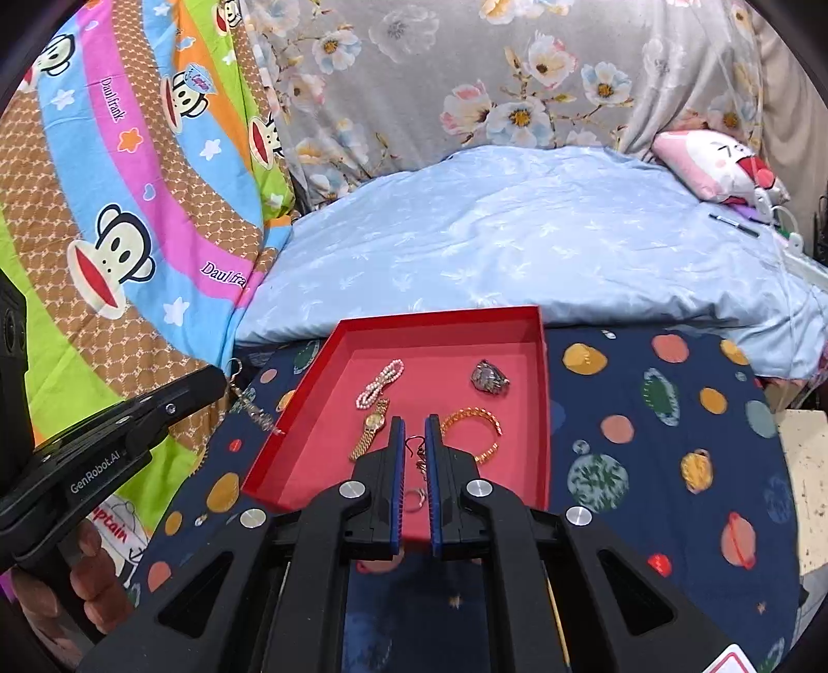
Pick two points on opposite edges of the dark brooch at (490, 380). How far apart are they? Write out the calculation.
Physical size ~ 3.9 cm
Opposite edges: (473, 370), (506, 390)
Size in the image = sqrt((506 - 473)**2 + (390 - 370)**2) = 39 px
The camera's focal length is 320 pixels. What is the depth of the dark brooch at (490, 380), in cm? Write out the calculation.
Distance from the camera = focal length * physical size / size in the image = 320 * 3.9 / 39 = 32.0 cm
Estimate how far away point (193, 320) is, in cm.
48.1
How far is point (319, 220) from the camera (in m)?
0.855
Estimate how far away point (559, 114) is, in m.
0.739
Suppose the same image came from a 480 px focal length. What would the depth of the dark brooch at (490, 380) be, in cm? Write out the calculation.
Distance from the camera = focal length * physical size / size in the image = 480 * 3.9 / 39 = 48.0 cm
